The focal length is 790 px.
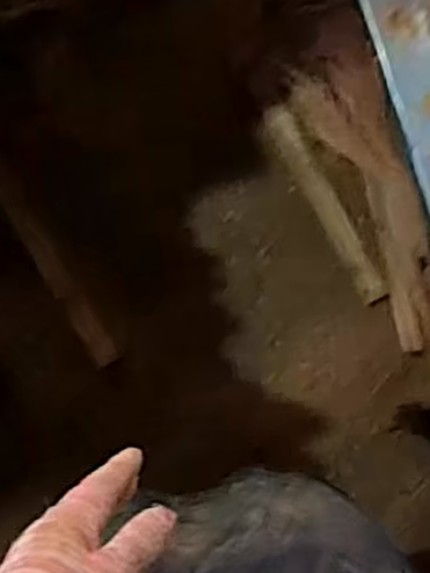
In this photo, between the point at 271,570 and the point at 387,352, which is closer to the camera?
the point at 271,570

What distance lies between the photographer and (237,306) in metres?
1.522

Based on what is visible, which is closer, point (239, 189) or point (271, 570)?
point (271, 570)

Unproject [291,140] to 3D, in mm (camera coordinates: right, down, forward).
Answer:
(148, -280, 1533)

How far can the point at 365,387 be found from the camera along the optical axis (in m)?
1.455

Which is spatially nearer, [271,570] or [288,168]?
[271,570]

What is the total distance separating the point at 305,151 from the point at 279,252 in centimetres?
20.0

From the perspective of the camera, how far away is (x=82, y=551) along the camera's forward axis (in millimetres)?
479

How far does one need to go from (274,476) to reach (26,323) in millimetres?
679

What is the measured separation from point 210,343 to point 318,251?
273 millimetres

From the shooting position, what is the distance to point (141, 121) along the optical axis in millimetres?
1580

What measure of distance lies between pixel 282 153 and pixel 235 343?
0.380 metres

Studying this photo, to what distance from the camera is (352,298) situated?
149.1 cm

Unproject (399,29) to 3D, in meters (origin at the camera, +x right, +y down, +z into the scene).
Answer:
(0.209, -0.291, 0.905)

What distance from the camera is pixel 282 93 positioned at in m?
1.543

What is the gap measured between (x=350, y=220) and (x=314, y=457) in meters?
0.455

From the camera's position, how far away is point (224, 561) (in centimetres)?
72.2

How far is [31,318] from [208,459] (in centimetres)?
43.0

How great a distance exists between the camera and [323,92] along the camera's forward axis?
1.494 metres

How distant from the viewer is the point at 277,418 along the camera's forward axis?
1.485m

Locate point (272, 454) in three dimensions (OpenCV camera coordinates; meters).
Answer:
(0.110, 0.318, 1.477)
